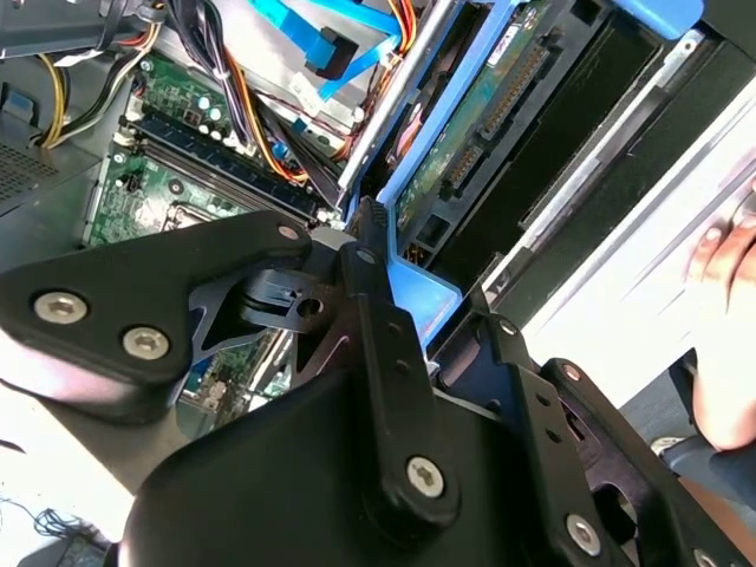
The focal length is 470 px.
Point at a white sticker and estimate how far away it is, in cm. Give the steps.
Location: (302, 89)
Opposite edges: (294, 77), (318, 111)
Size in pixels = √((318 − 294)² + (111 − 77)²) = 42 px
Physical size ≈ 2.5 cm
Distance = focal length × physical size ÷ size in pixels = 470 × 2.5 ÷ 42 = 28.0 cm
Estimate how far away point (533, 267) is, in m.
0.200
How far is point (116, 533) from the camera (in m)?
0.062
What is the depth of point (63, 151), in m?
0.336
